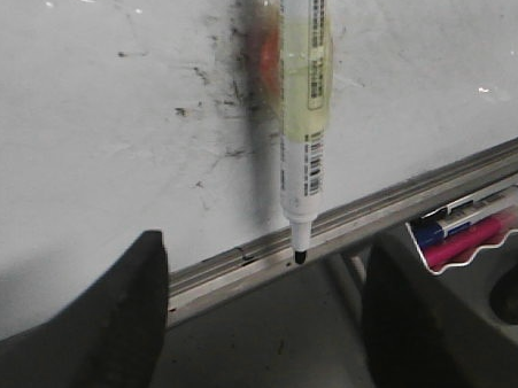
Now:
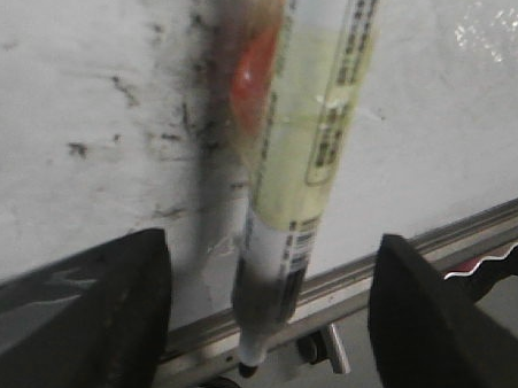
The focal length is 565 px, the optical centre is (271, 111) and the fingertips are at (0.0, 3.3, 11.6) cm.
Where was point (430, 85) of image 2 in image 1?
[392, 60]
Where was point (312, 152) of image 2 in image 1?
[308, 88]
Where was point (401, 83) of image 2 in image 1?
[370, 60]
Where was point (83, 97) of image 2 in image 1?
[181, 80]
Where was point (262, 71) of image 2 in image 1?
[274, 52]
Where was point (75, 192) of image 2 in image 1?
[181, 138]
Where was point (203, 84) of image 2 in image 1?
[243, 68]
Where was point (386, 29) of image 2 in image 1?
[350, 25]
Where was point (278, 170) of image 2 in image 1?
[292, 104]
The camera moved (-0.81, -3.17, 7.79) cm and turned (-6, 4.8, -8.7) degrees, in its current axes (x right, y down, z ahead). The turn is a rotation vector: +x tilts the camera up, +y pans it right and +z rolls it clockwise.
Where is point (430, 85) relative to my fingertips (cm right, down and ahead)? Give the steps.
Match in image 1: (392, 60)
Lens distortion: small
With the camera's turn undone = (392, 60) rotated by (6, -4.8, 8.7) degrees = (355, 16)
Disparity in x = 355 − 430 = -75 px
Pixels from centre = 355 − 271 = 84 px
Depth = (focal length × move right − pixels from centre × move ahead) / disparity = (565 × (-0.81) − 84 × 7.79) / (-75) = (-457.65 − 654.36) / (-75) = -1112.01 / (-75) = 14.8 cm
Right of the camera = (x − centre x) × depth / focal length = (430 − 271) × 14.8 / 565 = 4.2 cm
Down from the camera = (y − centre y) × depth / focal length = (85 − 111) × 14.8 / 565 = -0.7 cm
Offset = (right, down, depth) − fingertips = (4.2, -0.7, 14.8) − (0.0, 3.3, 11.6) = (4.2, -4.0, 3.2) cm
If I closed now, would that point be between the fingertips? no
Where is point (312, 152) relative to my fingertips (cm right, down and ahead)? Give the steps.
Match in image 1: (308, 88)
Lens distortion: small
With the camera's turn undone = (308, 88) rotated by (6, -4.8, 8.7) degrees = (268, 31)
Disparity in y = 31 − 152 = -121 px
Pixels from centre = 31 − 111 = -80 px
Depth = (focal length × move down − pixels from centre × move ahead) / disparity = (565 × (-3.17) − (-80) × 7.79) / (-121) = (-1791.05 − (-623.2)) / (-121) = -1167.85 / (-121) = 9.7 cm
Right of the camera = (x − centre x) × depth / focal length = (312 − 271) × 9.7 / 565 = 0.7 cm
Down from the camera = (y − centre y) × depth / focal length = (152 − 111) × 9.7 / 565 = 0.7 cm
Offset = (right, down, depth) − fingertips = (0.7, 0.7, 9.7) − (0.0, 3.3, 11.6) = (0.7, -2.6, -1.9) cm
If I closed now, would that point be between the fingertips? no
